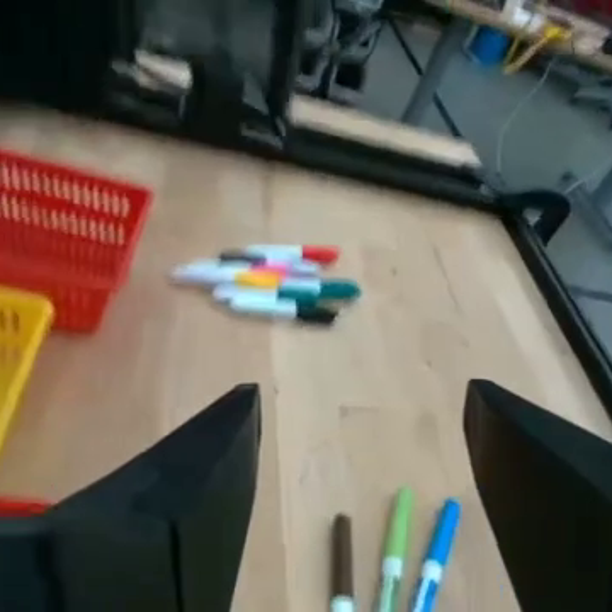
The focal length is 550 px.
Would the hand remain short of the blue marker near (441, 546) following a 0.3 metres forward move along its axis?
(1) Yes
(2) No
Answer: 2
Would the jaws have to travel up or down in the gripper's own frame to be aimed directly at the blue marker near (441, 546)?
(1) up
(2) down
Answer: 2
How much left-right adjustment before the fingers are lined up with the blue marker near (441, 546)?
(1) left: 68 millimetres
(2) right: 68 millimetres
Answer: 2
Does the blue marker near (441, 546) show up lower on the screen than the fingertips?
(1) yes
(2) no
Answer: 1
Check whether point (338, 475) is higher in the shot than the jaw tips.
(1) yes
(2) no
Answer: 2
